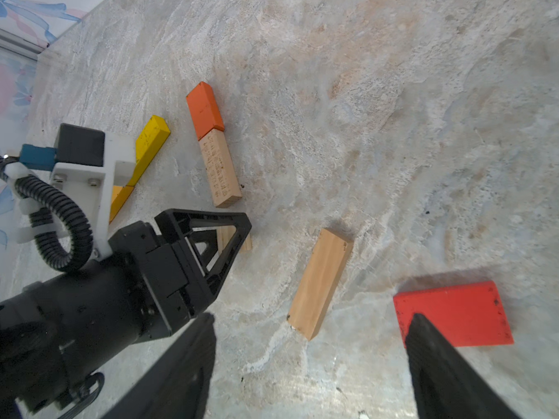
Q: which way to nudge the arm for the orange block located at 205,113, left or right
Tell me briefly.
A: Left, as far as I can tell.
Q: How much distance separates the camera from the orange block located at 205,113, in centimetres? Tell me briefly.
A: 30.5 cm, roughly.
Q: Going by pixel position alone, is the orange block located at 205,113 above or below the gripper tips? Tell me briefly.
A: In the photo, the orange block located at 205,113 is above the gripper tips.
